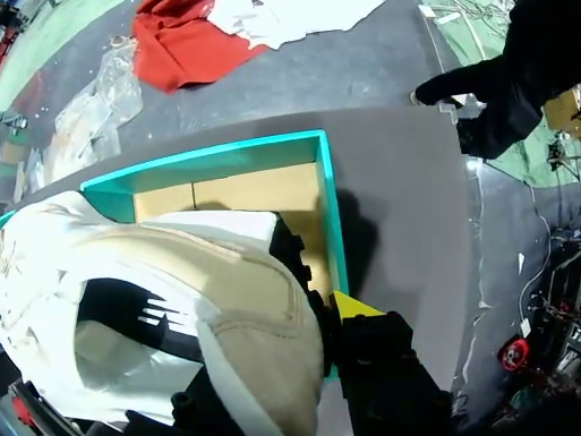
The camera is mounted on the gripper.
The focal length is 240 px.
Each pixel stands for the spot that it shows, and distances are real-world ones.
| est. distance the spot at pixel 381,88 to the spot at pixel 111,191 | 126.8 cm. |
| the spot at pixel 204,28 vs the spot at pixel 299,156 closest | The spot at pixel 299,156. |
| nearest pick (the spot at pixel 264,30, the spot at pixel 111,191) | The spot at pixel 111,191. |
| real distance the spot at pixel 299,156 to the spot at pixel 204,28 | 143.8 cm. |
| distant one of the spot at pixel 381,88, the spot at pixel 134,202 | The spot at pixel 381,88. |
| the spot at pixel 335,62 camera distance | 108.6 cm. |
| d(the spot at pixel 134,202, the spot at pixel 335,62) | 119.3 cm. |
